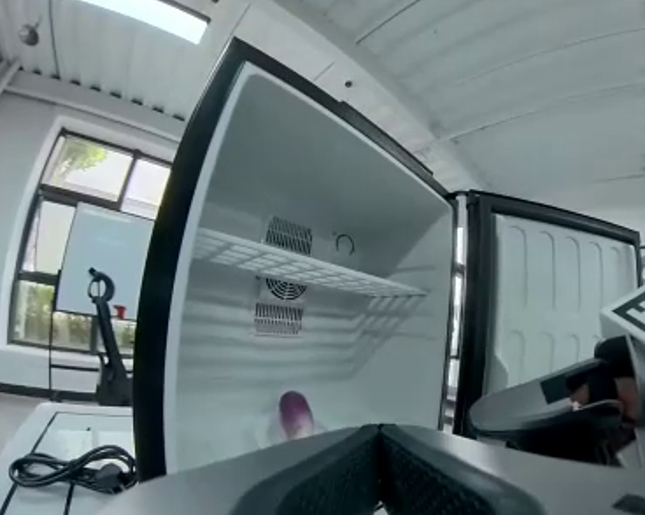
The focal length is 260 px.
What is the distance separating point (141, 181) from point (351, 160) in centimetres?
345.3

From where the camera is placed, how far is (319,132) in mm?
305

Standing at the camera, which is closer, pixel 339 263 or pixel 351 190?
pixel 351 190

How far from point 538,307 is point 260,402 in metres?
0.494

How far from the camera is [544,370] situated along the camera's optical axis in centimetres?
31.1

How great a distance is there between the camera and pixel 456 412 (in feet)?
1.064

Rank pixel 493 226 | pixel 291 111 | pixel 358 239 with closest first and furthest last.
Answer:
pixel 291 111 < pixel 493 226 < pixel 358 239

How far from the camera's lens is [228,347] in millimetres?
390

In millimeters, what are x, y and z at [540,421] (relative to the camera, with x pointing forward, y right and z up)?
(109, 133, -100)

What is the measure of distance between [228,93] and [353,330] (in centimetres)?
45.2

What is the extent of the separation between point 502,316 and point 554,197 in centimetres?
343.7

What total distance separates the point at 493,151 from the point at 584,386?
297.8cm

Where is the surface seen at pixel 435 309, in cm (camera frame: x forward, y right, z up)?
(40.1, 18.5, -8.3)

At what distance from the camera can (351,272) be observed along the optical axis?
0.324m

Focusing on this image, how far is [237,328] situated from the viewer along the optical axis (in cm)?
40.3

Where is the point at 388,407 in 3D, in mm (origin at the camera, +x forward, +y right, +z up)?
(420, 113, -272)

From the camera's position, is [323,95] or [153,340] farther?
[323,95]

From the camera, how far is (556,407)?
10.7 cm

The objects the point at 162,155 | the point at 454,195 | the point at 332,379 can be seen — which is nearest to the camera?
the point at 454,195

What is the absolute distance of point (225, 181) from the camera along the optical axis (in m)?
0.376

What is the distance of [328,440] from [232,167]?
0.352 m

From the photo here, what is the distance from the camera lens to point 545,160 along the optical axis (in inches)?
84.67

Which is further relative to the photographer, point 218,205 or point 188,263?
point 218,205
